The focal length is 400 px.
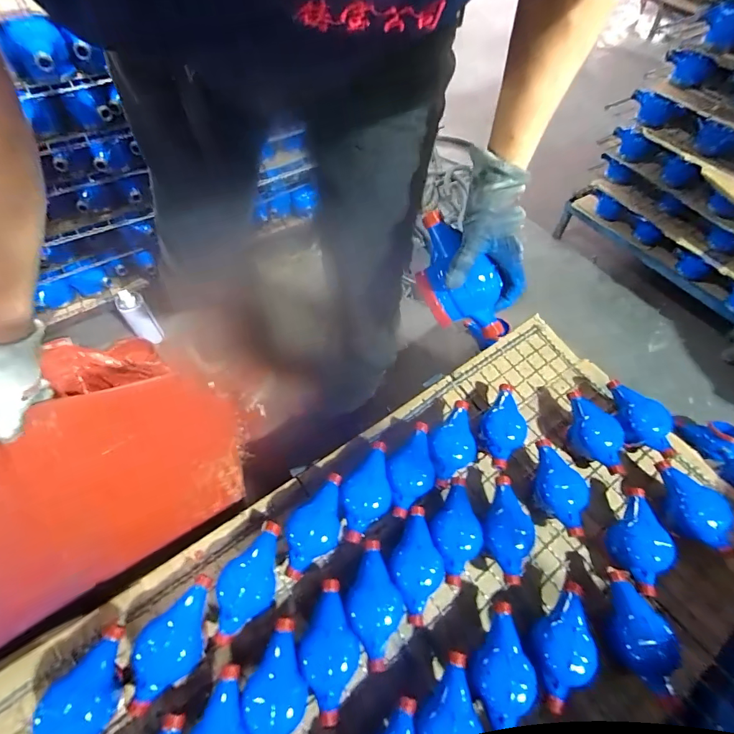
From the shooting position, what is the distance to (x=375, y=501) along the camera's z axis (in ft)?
2.071

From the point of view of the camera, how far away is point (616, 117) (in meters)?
1.097

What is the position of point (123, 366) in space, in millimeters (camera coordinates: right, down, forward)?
(-533, -2, 872)

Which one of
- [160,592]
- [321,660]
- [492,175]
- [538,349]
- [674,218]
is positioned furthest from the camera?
[674,218]

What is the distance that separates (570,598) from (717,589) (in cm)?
25.8

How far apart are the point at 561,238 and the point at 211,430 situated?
51.19 inches

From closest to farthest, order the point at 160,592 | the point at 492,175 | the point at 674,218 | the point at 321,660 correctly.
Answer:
1. the point at 492,175
2. the point at 321,660
3. the point at 160,592
4. the point at 674,218

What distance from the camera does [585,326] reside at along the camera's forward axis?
1.191 meters

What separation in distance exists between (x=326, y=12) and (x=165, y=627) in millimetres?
658

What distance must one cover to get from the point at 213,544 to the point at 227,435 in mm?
176

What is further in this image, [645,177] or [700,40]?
[645,177]

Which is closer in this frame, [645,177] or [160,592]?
[160,592]

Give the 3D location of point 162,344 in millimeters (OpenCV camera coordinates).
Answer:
(-559, -62, 1087)

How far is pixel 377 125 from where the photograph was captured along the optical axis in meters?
0.440

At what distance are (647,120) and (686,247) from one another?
0.351 metres

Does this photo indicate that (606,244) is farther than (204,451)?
Yes

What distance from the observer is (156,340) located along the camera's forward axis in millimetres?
1047

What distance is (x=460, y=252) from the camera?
1.383 feet

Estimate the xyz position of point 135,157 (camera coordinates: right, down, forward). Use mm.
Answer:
(-500, -453, 863)

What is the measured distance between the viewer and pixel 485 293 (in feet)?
1.506

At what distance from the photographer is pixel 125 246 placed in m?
1.018

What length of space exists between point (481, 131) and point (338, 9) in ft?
7.475

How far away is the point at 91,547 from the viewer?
0.593 m
